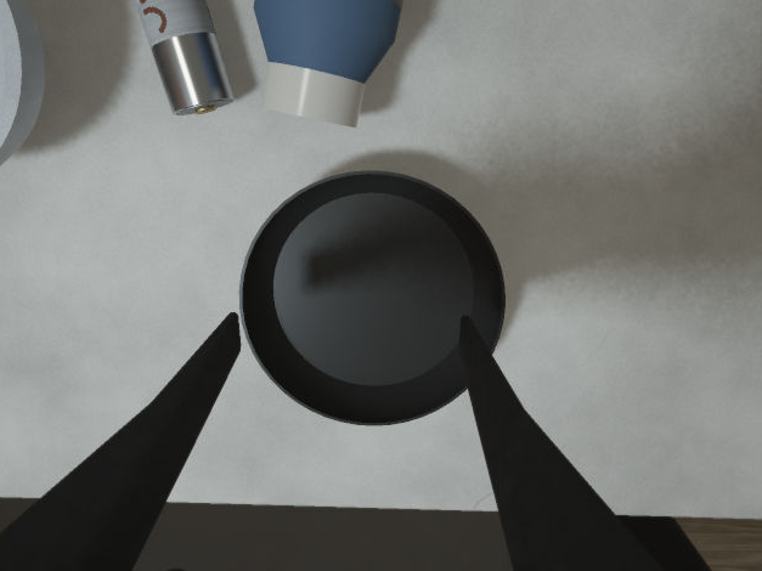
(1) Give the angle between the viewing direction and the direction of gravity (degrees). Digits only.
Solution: 15
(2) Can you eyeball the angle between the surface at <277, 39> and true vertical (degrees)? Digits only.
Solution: 46
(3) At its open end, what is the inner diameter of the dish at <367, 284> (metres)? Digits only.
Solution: 0.088
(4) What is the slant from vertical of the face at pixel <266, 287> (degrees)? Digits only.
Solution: 36
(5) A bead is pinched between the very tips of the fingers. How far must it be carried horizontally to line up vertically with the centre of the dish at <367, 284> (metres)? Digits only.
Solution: 0.006
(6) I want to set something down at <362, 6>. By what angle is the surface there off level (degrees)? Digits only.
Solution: 34
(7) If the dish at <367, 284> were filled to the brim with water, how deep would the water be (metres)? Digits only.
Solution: 0.015
